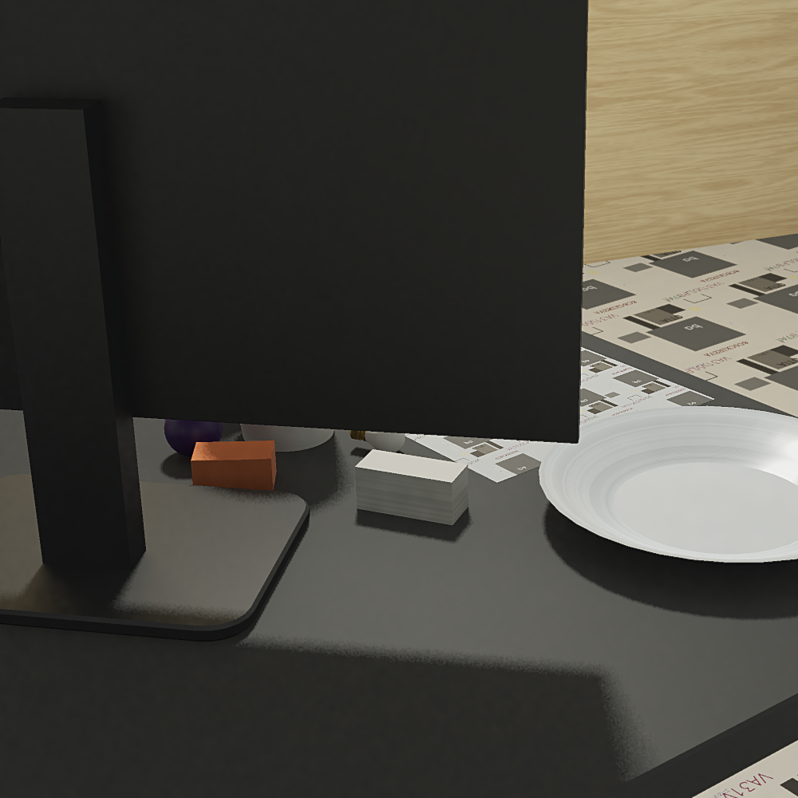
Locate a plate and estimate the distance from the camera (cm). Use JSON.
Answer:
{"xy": [684, 482], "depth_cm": 102.2}

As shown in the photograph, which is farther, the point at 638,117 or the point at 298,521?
the point at 638,117

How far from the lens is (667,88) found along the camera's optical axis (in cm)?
372.2

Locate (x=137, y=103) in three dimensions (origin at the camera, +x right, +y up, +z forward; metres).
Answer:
(-0.138, 0.156, 0.837)

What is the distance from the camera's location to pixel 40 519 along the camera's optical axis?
92.0 cm

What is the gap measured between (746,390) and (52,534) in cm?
233.1

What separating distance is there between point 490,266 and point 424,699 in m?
0.227

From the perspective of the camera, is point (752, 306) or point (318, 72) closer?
point (318, 72)

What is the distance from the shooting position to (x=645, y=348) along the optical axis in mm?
3300

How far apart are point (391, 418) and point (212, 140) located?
0.590 ft

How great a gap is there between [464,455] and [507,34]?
0.366 meters

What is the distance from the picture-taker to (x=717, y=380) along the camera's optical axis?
10.277 ft

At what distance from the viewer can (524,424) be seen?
865mm

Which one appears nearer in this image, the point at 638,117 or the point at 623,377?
the point at 623,377

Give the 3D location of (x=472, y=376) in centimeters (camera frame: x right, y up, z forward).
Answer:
(4.0, 1.2, 86.0)

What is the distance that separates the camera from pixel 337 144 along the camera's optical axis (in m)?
0.824

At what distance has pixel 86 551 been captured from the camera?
3.028 ft

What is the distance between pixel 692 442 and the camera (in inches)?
41.83
